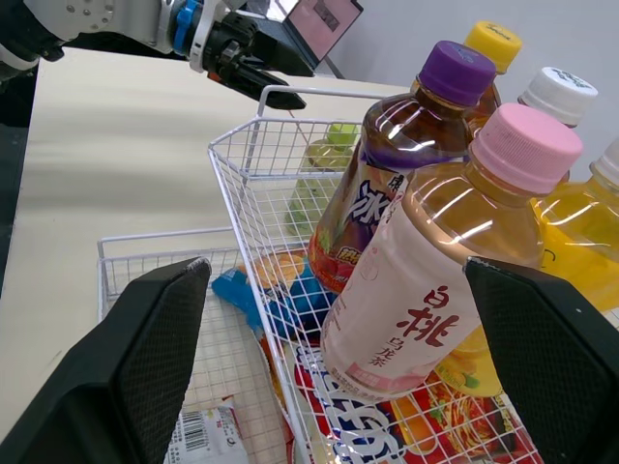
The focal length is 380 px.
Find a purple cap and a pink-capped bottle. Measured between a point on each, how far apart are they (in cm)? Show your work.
Purple cap: pixel (456, 72), depth ≈ 16.1 cm
Pink-capped bottle: pixel (402, 311), depth ≈ 15.3 cm
Offset across the image ≈ 10.4 cm
Depth offset = 16.1 - 15.3 = 0.8 cm
Distance = √(offset across the image² + depth offset²) = √(10.4² + 0.8²) = 10.4 cm
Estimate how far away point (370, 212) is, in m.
0.203
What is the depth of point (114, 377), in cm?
5.6
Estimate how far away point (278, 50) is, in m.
0.378
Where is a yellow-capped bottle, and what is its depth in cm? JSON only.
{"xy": [578, 215], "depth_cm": 16.1}
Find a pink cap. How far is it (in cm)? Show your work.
Pixel: (523, 145)
Opposite edges: (488, 123), (565, 173)
Span in the image = √((565 - 488)² + (173 - 123)²) = 92 px
Physical span ≈ 2.9 cm
Distance from the camera = focal length × physical span / span in the image = 380 × 2.9 / 92 = 12.0 cm
